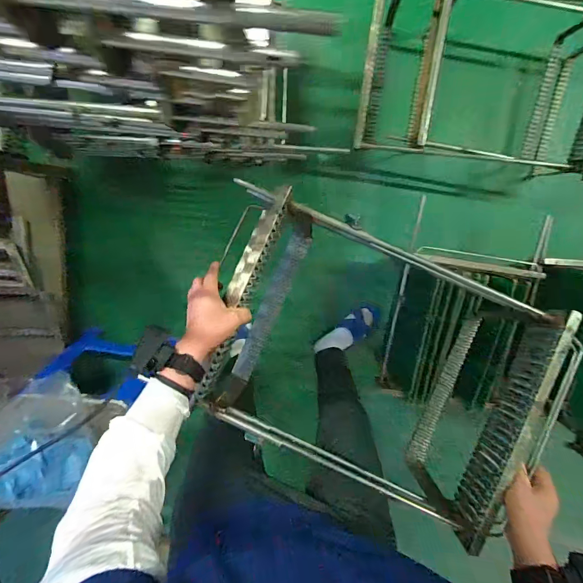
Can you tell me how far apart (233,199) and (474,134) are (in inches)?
35.77

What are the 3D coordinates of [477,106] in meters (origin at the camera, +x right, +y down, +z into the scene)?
(0.664, -0.661, 1.230)

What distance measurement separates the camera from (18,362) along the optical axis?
3.875 feet

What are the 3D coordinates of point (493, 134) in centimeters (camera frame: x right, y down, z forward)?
(70.4, -54.7, 120.0)

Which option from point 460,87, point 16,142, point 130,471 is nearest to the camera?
point 130,471

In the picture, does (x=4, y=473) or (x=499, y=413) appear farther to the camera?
(x=4, y=473)

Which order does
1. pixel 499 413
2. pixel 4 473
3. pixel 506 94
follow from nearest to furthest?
1. pixel 499 413
2. pixel 4 473
3. pixel 506 94

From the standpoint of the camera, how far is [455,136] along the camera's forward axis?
1337 mm

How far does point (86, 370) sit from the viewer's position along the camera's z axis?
44.64 inches

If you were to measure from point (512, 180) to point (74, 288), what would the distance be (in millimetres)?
1562

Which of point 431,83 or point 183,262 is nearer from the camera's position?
point 431,83

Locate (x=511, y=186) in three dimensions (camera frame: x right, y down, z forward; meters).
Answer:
(0.805, -0.385, 1.264)

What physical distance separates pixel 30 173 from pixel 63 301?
399 mm

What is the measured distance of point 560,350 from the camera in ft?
1.756

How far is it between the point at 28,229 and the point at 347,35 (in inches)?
48.60

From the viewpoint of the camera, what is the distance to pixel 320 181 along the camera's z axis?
1161mm

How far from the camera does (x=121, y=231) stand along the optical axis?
1.166 meters

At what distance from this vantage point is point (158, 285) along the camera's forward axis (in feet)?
3.974

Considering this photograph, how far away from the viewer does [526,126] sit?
3.623 ft

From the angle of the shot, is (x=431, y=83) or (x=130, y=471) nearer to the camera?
(x=130, y=471)

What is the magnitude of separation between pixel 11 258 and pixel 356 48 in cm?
130.7

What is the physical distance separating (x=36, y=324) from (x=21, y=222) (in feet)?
1.079

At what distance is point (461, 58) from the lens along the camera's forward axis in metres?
1.242
